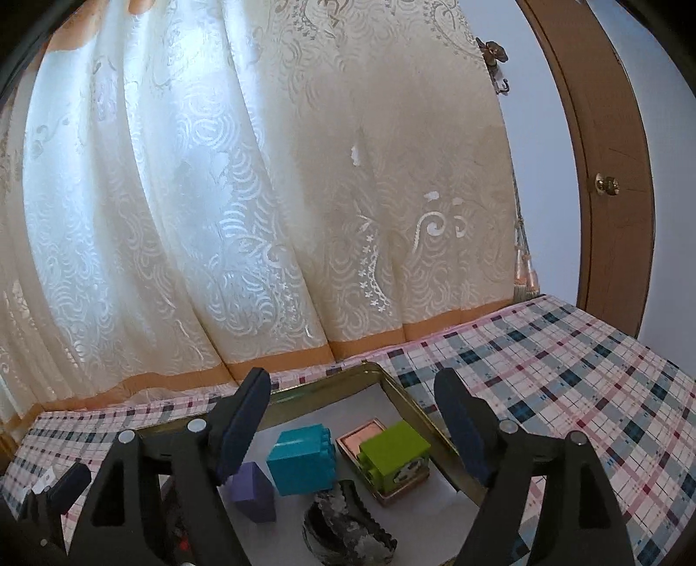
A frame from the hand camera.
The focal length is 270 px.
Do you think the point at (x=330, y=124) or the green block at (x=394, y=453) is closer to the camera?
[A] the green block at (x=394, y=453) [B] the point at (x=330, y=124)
[A]
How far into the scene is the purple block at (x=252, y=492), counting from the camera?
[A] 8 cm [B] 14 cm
[B]
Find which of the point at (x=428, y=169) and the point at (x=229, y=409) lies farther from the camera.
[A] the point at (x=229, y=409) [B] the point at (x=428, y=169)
[B]
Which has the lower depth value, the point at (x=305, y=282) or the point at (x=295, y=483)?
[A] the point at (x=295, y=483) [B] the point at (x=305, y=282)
[A]
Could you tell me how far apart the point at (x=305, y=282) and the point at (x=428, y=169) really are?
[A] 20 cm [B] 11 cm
[A]
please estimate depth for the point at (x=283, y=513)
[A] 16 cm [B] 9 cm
[A]
